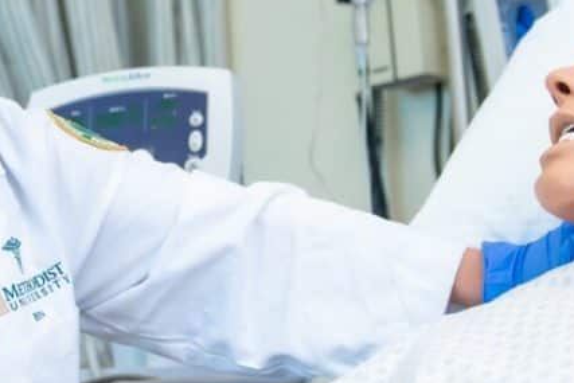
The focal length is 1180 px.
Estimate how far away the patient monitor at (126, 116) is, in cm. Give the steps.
Edge pixels: (29, 99), (240, 155)
Physical size: about 33.8 cm
Size in the image = sqrt((240 - 29)^2 + (155 - 99)^2) = 218 px
Depth = focal length * physical size / size in the image = 1180 * 33.8 / 218 = 183.0 cm
